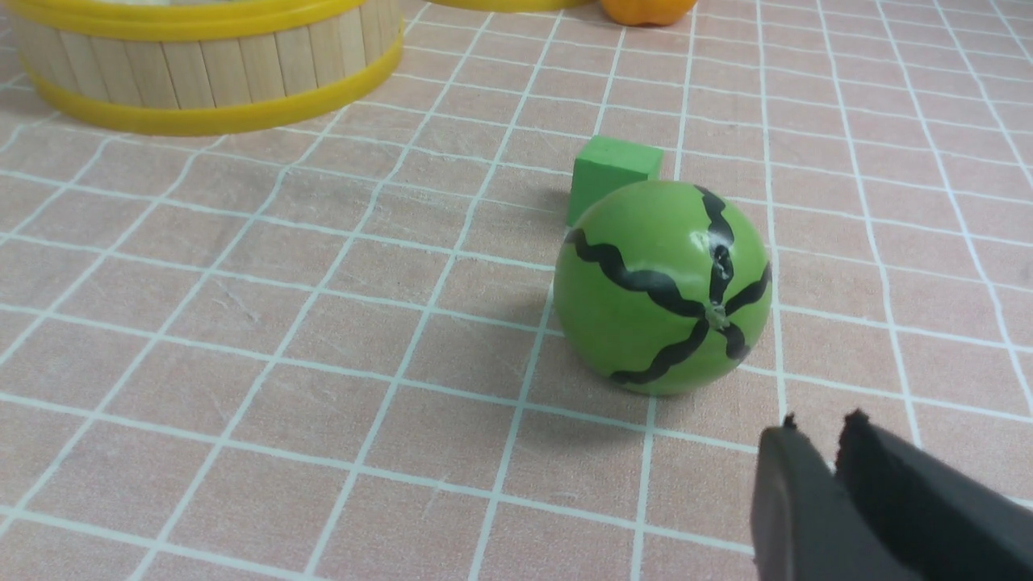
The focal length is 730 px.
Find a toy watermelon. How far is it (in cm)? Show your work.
Position in the image: (662, 283)
Edge pixels: (570, 233), (755, 341)
Span in pixels = √((755 − 570)² + (341 − 233)²) = 214 px
True span ≈ 7.2 cm
Distance from the camera = focal length × true span / span in pixels = 730 × 7.2 / 214 = 24.6 cm
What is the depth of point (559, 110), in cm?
43.7
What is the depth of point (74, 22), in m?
0.355
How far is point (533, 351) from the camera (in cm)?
29.5
